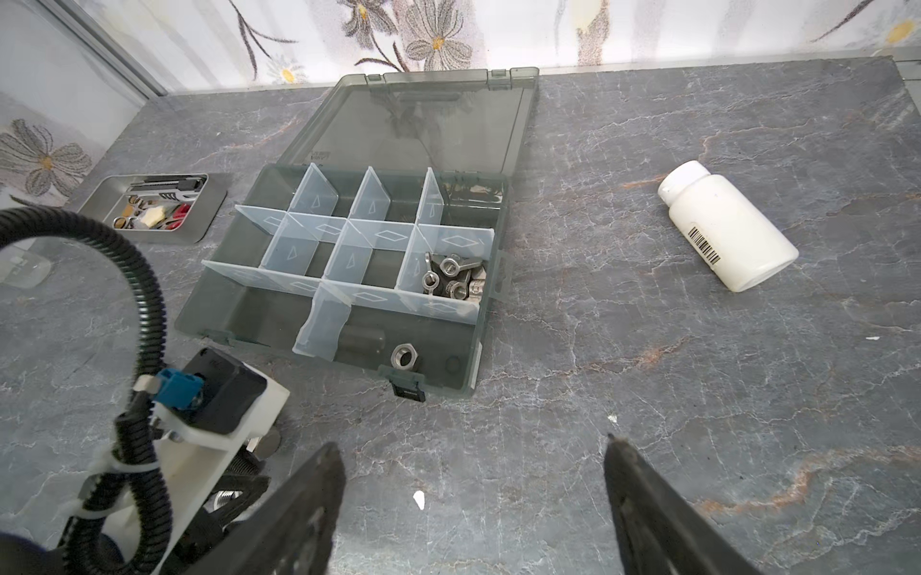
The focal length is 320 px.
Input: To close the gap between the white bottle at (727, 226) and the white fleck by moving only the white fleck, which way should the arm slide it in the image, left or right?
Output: right
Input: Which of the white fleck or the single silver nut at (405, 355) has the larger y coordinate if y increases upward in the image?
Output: the single silver nut
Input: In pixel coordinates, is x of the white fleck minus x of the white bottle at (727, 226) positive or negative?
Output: negative
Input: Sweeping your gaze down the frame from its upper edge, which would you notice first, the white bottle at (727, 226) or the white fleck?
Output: the white bottle
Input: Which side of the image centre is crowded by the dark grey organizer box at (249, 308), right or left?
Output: left
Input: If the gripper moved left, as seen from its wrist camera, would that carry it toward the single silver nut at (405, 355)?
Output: yes
